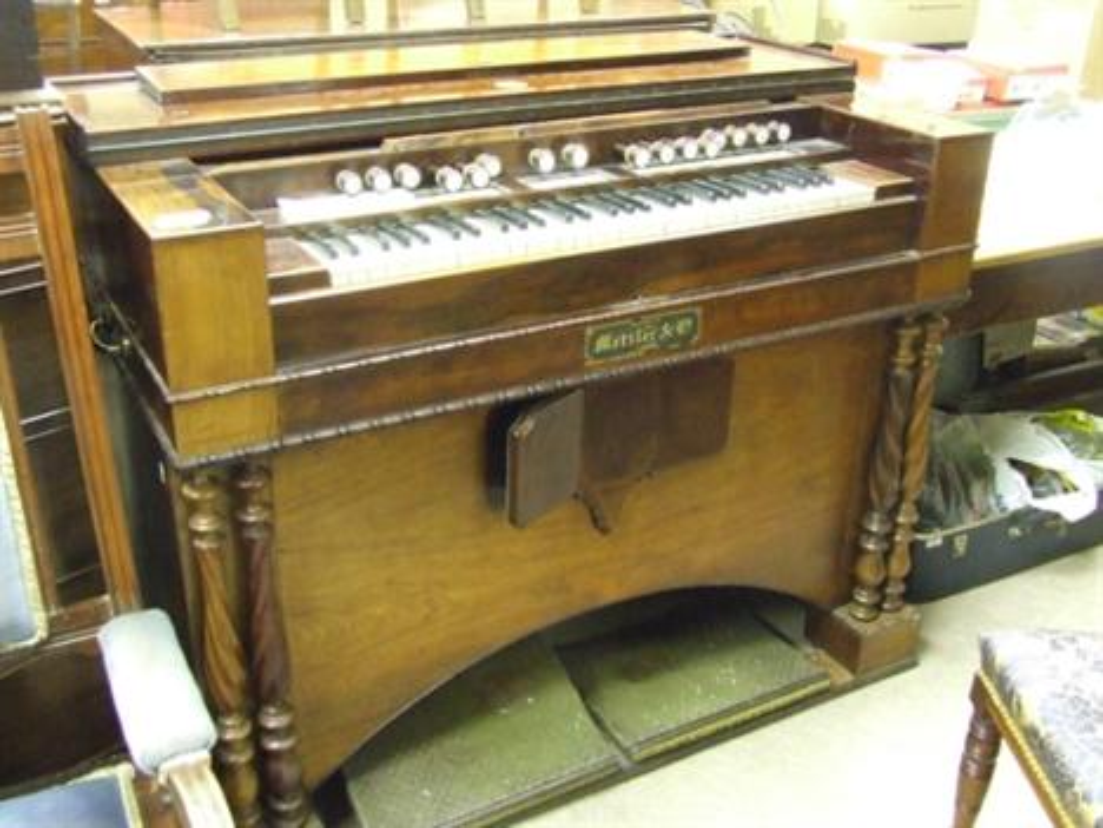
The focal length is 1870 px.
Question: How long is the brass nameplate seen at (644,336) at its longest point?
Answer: 0.15 m.

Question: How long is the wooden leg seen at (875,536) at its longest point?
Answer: 0.57 m.

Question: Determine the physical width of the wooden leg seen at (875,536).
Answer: 0.08 m.

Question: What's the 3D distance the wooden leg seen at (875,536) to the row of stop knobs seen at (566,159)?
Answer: 0.82 m.

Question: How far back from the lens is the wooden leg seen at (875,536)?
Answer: 2.94 m.

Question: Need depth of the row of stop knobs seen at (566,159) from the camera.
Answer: 2.56 m.

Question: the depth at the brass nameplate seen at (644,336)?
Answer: 2.48 m.

